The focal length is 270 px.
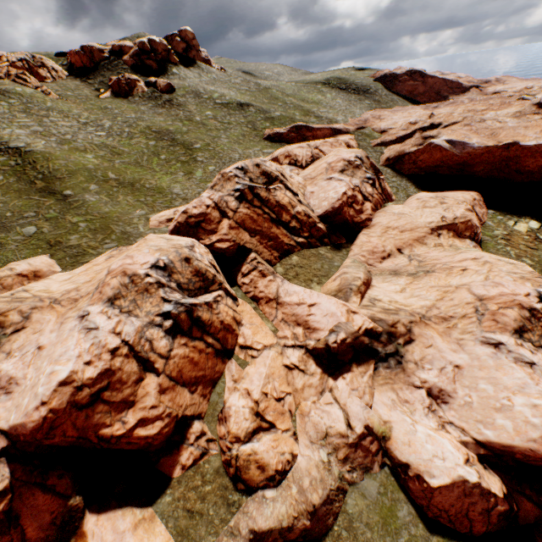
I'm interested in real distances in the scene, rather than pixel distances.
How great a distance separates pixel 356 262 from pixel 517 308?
13.2 metres

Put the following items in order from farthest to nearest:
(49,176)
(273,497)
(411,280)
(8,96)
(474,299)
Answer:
(8,96), (49,176), (411,280), (474,299), (273,497)

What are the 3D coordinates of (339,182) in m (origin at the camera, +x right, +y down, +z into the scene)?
(8.47, -11.00, 33.69)

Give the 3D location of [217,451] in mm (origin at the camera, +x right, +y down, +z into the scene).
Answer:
(-3333, 11207, 16797)

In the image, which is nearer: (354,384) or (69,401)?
(69,401)

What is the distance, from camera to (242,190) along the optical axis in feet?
92.8

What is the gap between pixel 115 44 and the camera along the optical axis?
194 ft

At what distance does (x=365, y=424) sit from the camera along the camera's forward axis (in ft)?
57.0

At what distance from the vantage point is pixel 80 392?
44.6ft

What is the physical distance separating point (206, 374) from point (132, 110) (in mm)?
53996

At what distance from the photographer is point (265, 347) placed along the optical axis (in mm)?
21531

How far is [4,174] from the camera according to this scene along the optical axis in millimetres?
31328

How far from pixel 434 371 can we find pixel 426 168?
37.8 m

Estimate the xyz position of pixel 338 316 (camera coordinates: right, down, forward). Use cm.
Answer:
(551, 371, 2219)

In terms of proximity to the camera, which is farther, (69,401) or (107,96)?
(107,96)

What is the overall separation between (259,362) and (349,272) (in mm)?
12147

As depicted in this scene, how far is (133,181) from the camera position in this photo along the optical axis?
35.3m

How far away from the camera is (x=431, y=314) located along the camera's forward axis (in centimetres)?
2214

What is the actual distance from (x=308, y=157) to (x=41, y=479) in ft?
147

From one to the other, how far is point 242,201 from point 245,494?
23.7m

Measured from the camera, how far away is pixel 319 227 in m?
31.5

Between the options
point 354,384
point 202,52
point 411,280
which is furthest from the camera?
point 202,52
